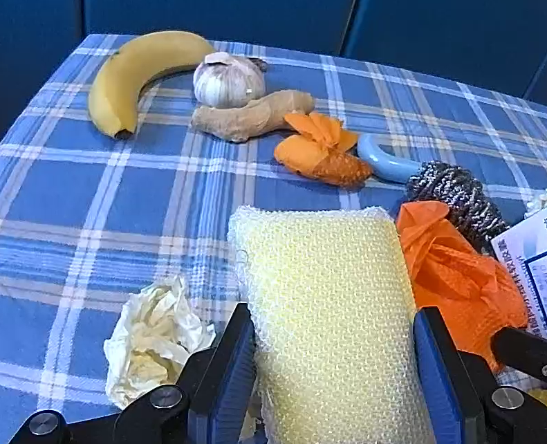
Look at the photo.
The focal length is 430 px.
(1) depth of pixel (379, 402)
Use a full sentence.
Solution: Relative to the camera, pixel (379, 402) sits at a depth of 10.3 cm.
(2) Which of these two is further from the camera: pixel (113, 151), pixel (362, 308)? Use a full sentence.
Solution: Comparing pixel (113, 151) with pixel (362, 308), the object at greater depth is pixel (113, 151).
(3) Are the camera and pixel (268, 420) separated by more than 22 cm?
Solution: no
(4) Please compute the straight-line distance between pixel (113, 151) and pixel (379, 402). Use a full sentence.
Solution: Measured in 3D, the distance from pixel (113, 151) to pixel (379, 402) is 23.7 cm.
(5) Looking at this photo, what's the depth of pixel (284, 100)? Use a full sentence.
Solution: The photo places pixel (284, 100) at a depth of 29.7 cm.
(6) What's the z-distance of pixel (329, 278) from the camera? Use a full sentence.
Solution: From the viewpoint of this photo, pixel (329, 278) is 11.7 cm away.
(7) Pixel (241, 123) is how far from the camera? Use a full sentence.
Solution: The camera depth at pixel (241, 123) is 28.7 cm.
